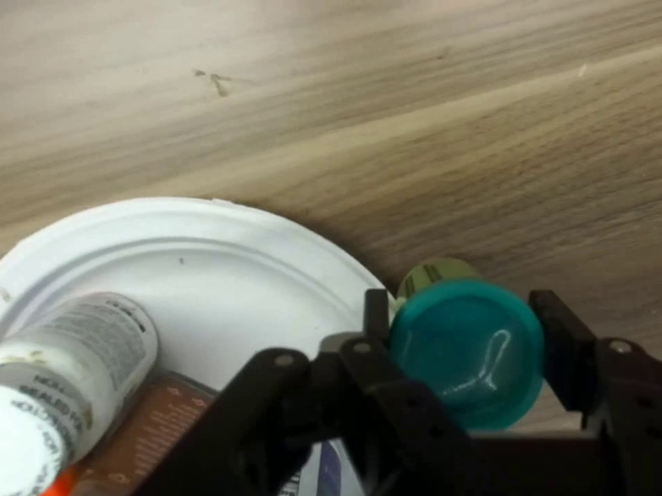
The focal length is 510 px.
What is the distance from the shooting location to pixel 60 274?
0.203 meters

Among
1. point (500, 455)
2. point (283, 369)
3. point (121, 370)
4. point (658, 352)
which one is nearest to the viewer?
point (500, 455)

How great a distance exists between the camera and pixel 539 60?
0.638 ft

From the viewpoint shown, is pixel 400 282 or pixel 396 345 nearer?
pixel 396 345

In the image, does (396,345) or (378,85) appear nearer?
(396,345)

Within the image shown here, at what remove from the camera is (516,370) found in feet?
0.500

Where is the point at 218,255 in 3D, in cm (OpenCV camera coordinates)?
(-4.5, 0.3, 21.1)

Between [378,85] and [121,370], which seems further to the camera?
[378,85]

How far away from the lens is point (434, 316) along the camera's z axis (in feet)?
0.508

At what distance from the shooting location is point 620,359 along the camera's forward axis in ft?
0.375

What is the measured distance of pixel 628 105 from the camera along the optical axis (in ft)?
0.645

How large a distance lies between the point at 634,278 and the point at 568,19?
0.113m

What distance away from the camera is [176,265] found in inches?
8.51

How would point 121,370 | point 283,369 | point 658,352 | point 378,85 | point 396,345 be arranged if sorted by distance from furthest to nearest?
point 658,352, point 378,85, point 121,370, point 396,345, point 283,369

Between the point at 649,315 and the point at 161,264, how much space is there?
0.214m

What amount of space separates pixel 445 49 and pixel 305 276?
106 mm

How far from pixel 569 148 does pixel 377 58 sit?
87 millimetres

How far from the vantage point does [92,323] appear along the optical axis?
0.591 feet

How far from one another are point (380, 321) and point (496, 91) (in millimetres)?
114

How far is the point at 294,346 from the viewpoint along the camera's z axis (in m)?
0.228

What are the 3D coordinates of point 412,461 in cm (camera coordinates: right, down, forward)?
(1.3, 3.4, 8.1)

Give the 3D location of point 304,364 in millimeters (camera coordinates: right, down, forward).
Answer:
(-6, 27, 118)

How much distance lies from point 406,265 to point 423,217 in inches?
0.88
